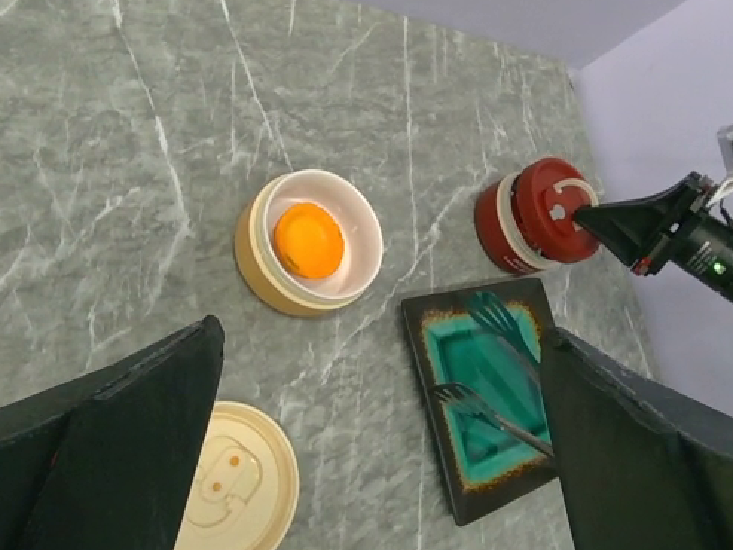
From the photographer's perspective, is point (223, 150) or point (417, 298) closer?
point (223, 150)

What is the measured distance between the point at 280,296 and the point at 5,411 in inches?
14.29

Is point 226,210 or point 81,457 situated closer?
point 81,457

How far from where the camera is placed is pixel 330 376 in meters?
0.498

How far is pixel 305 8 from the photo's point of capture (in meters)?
0.600

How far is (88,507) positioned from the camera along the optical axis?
0.091 m

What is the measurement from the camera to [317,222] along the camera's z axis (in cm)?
48.3

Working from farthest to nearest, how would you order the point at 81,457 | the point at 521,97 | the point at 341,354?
the point at 521,97
the point at 341,354
the point at 81,457

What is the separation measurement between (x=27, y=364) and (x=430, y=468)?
1.095 ft

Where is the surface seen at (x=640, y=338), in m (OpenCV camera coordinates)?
(0.384, 0.089, 0.794)

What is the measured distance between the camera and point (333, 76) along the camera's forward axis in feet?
1.958

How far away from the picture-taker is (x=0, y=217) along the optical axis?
0.392 m

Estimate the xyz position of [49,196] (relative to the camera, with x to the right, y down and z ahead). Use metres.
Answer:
(-0.218, -0.054, 0.413)

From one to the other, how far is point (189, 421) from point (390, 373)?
41.1 cm

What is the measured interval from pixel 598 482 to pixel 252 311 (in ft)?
1.294

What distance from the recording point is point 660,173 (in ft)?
2.713

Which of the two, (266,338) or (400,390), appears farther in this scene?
(400,390)

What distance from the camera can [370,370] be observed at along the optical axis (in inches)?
20.56

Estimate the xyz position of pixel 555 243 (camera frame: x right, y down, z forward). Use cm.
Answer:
(19.3, -3.3, 58.4)

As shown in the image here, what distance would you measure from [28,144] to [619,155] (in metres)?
0.784

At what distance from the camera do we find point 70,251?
1.348ft

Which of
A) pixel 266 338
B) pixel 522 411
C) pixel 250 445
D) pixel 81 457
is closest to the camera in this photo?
pixel 81 457

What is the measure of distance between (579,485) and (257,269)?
14.05 inches
